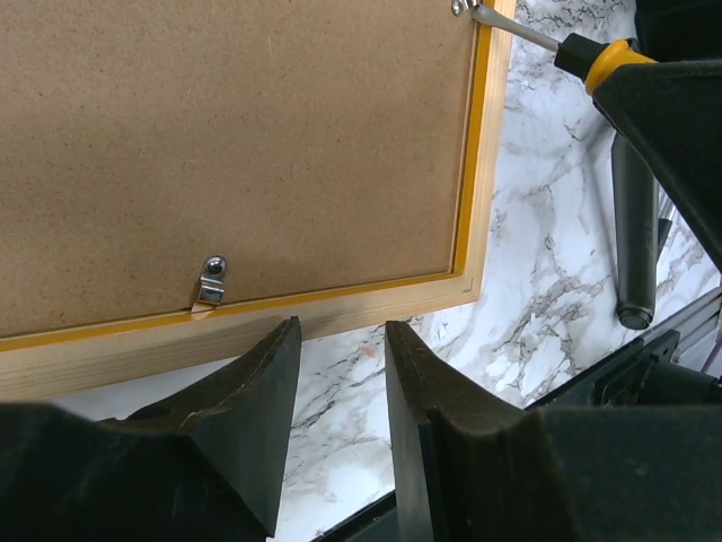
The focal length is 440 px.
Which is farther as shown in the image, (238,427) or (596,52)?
(596,52)

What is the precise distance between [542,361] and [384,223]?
207 mm

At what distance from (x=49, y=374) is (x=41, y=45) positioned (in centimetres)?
8.0

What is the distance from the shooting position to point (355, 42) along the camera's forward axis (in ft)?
0.499

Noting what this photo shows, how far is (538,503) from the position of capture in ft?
0.111

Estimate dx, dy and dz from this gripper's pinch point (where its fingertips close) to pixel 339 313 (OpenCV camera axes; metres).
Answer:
(-0.003, -0.004, 0.022)

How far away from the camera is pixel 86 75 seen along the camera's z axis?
0.108 m

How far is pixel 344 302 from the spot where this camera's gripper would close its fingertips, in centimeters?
2.4

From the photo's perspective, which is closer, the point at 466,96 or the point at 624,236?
the point at 466,96

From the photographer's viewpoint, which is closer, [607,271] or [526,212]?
[526,212]

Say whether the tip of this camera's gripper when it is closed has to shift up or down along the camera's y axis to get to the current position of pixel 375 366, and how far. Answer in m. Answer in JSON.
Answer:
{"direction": "down", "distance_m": 0.024}

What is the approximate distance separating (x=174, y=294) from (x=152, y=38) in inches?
2.76

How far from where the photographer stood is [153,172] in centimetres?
12.2

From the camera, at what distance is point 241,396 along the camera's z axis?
0.273 ft

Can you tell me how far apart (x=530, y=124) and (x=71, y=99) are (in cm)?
22.1

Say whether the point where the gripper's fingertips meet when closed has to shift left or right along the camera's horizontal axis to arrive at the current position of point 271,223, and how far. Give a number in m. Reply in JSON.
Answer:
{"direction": "left", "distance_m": 0.025}

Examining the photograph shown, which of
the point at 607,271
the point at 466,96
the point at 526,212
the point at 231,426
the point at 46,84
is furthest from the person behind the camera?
the point at 607,271

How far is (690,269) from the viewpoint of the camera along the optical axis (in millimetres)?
509

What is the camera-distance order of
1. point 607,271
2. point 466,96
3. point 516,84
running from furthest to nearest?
point 607,271, point 516,84, point 466,96

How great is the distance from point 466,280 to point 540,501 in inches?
7.17

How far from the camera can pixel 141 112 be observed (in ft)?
0.383

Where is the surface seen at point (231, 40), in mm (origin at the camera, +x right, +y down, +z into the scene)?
(-38, -68, 127)

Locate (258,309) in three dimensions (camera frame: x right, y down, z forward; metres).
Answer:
(-0.035, 0.011, 0.148)

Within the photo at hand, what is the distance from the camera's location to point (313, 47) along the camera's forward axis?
14.3 centimetres

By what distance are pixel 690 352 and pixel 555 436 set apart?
0.711 meters

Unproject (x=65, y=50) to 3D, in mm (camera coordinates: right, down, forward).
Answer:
(-71, -54, 104)

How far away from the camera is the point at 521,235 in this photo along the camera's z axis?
0.875 ft
